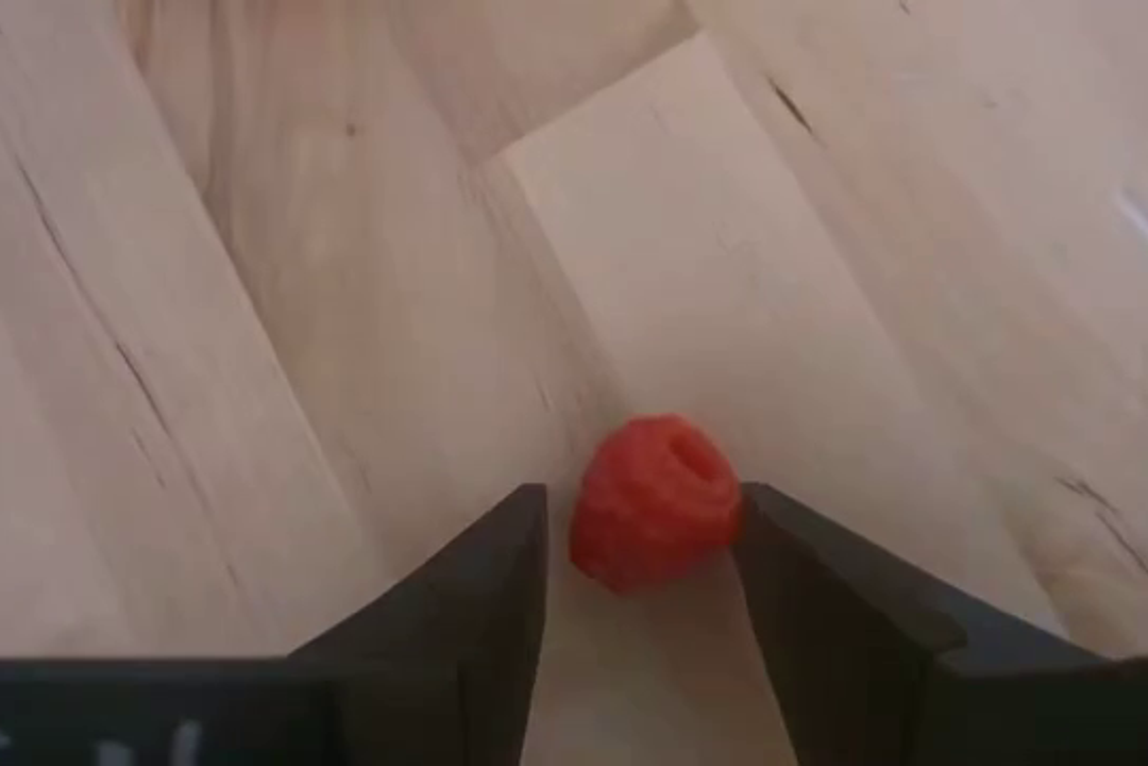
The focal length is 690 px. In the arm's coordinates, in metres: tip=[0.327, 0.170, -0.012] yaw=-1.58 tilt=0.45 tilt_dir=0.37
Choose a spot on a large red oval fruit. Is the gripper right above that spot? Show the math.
Large red oval fruit: at (657, 511)
Going straight down, the gripper lands at: (652, 505)
Gap right in the picture ≈ 0.002 m
Gap up in the picture ≈ 0.001 m
Picture right, in the arm's axes = (cos(yaw), sin(yaw)) = (cos(-1.58), sin(-1.58)) = (-0.009, -1.000)
Picture up, in the arm's axes = (-sin(yaw), cos(yaw)) = (1.000, -0.009)
Move = gap right × picture right + gap up × picture up = 0.002 × (-0.009, -1.000) + 0.001 × (1.000, -0.009) = (0.001, -0.002) m
Goal = tip + move = (0.327, 0.170) + (0.001, -0.002) = (0.328, 0.168) m
Distance to move = √(0.001² + (-0.002)²) = 0.002 m
Lined up (within 0.02 m)? 0.002 < 0.02, so yes
